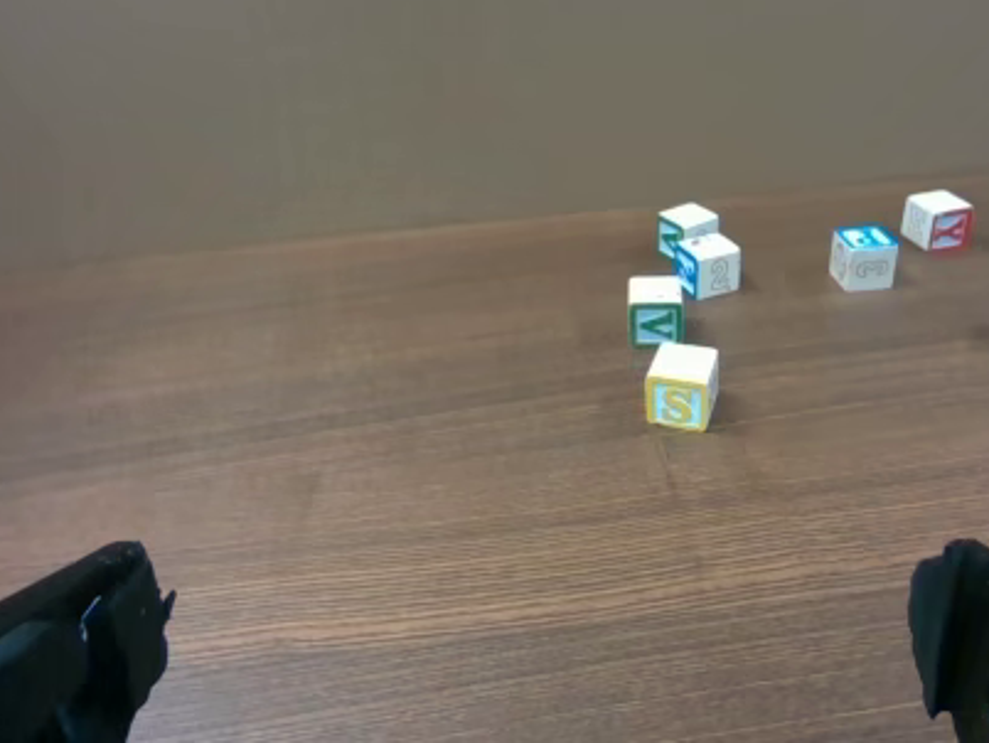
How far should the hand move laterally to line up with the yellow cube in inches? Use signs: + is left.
-2.4
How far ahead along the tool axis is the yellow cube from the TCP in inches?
9.9
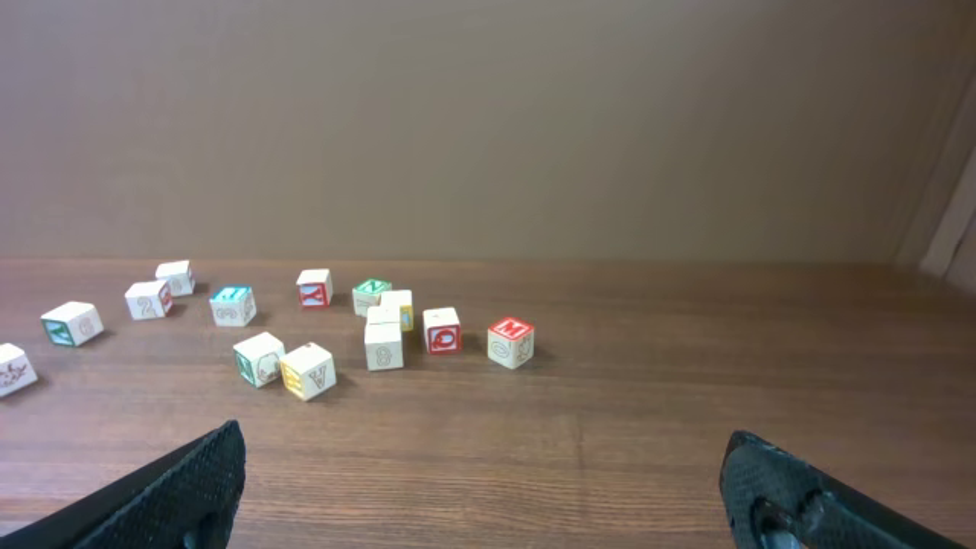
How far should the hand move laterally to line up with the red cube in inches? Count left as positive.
-0.9
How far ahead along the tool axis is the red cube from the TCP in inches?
11.1
